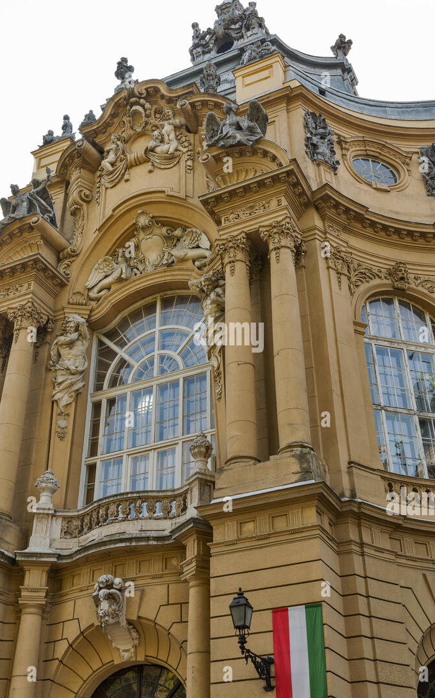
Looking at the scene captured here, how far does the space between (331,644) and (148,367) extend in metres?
9.36

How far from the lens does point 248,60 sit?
22.5 meters

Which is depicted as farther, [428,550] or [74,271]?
[74,271]

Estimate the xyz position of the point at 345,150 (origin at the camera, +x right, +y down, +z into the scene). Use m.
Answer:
(3.50, -5.41, 21.11)

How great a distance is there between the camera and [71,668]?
15.6 meters

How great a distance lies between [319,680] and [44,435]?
983 cm

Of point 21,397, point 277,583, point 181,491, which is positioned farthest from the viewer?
point 21,397

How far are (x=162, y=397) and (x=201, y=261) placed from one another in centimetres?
353

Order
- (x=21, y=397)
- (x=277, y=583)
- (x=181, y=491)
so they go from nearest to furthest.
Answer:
(x=277, y=583) → (x=181, y=491) → (x=21, y=397)

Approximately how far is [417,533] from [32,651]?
801 cm

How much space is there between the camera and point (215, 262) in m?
18.5

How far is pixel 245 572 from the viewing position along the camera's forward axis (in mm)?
13087

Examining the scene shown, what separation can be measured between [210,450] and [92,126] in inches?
449

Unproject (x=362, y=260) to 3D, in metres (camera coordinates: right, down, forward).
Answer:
(3.53, -2.14, 18.72)

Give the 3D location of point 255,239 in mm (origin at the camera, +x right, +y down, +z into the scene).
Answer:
(862, -2457, 17422)

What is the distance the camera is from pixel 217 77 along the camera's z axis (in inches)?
902

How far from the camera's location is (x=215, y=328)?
17407mm

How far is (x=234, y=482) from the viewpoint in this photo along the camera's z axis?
1417cm

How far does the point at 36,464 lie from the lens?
18.6 m

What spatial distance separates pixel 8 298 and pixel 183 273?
15.5 feet

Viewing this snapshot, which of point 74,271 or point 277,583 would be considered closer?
point 277,583

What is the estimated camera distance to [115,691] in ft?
51.4

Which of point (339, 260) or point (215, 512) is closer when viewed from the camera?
point (215, 512)
